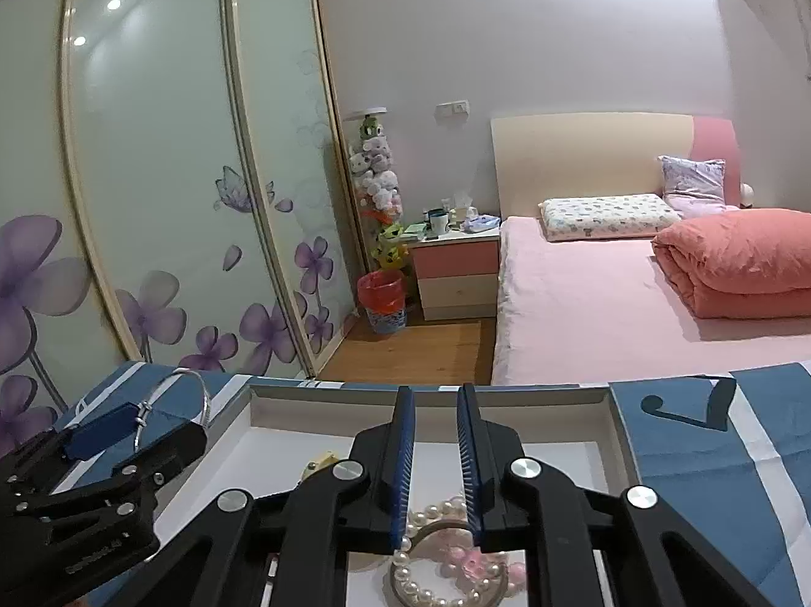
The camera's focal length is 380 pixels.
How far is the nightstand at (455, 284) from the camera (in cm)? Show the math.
Actual span: about 46.9 cm
Opposite edges: (452, 231), (458, 318)
Span in the image = sqrt((458 - 452)^2 + (318 - 231)^2) = 87 px
Depth = focal length * actual span / span in the image = 380 * 46.9 / 87 = 204.9 cm
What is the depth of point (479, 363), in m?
1.663
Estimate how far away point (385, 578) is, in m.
0.181
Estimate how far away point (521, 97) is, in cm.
182.1
